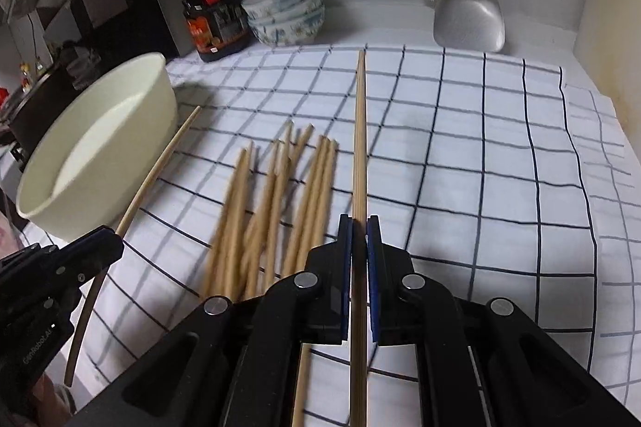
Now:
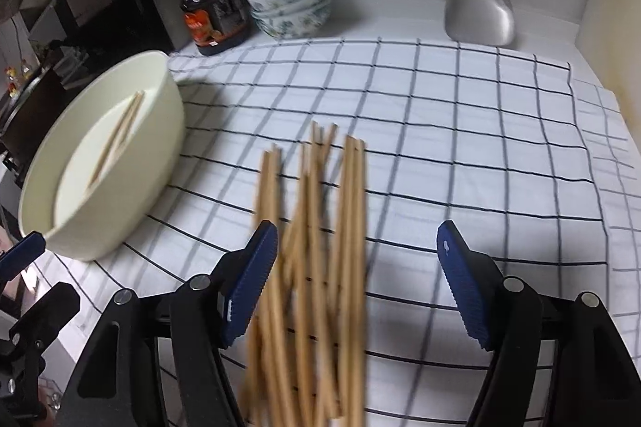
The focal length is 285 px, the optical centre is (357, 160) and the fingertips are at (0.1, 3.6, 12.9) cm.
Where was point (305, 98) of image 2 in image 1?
[289, 101]
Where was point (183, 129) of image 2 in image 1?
[174, 127]
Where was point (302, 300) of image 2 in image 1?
[253, 289]
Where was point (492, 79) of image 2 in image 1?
[477, 83]
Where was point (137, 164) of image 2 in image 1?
[123, 155]
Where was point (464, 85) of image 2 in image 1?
[447, 89]
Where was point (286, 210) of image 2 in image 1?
[253, 204]
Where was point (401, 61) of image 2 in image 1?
[385, 67]
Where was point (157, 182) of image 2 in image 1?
[142, 173]
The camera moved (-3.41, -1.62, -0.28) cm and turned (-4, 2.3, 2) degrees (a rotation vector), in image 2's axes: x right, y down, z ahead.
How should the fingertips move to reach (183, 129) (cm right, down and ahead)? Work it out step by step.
Match in image 1: (174, 127)
Lens distortion: too large to triangulate
Depth by eye: about 27.4 cm
Right of the camera: about -19.3 cm
Down from the camera: about -3.5 cm
Offset = (right, down, depth) - fingertips = (-19.3, -3.5, 27.4) - (0.1, 3.6, 12.9) = (-19.4, -7.1, 14.5) cm
If I closed now, would that point be between the fingertips? no
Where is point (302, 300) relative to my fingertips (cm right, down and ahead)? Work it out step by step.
Match in image 1: (253, 289)
Lens distortion: too large to triangulate
Depth by eye: about 16.5 cm
Right of the camera: about -3.5 cm
Down from the camera: about 9.0 cm
Offset = (right, down, depth) - fingertips = (-3.5, 9.0, 16.5) - (0.1, 3.6, 12.9) = (-3.6, 5.4, 3.6) cm
If I closed now, would that point be between the fingertips? no
